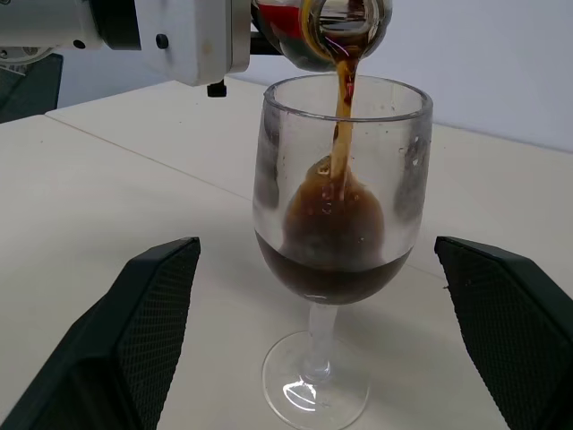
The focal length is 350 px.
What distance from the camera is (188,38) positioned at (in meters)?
0.12

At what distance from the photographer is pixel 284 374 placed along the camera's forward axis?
0.729 ft

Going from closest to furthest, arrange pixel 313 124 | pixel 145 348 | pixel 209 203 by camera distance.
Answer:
pixel 145 348, pixel 313 124, pixel 209 203

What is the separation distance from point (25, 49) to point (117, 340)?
191 millimetres

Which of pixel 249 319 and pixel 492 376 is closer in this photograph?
pixel 492 376

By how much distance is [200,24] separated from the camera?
116mm

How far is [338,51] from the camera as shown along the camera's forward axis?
0.13 meters

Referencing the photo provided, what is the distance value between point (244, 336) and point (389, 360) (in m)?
0.10

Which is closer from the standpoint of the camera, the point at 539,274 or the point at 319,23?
the point at 539,274

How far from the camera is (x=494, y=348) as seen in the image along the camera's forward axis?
7.6 cm

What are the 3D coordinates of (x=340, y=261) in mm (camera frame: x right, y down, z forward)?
(22, 18, 137)

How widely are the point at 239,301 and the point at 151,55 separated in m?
0.18

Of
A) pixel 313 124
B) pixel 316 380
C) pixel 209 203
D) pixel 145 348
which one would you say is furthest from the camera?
pixel 209 203

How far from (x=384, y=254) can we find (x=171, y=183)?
0.32 meters

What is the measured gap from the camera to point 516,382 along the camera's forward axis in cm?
6.9

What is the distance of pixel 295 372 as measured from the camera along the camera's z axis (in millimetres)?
223

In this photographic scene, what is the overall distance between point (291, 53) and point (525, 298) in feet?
0.43

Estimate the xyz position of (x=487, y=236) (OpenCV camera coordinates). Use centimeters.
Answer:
(19.8, 2.2, 34.6)

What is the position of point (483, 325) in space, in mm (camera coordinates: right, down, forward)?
(45, 25, 80)

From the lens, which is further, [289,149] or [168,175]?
[168,175]

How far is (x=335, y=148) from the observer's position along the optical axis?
4.82 inches

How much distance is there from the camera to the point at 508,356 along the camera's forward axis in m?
0.07

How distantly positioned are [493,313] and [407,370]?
0.17 metres
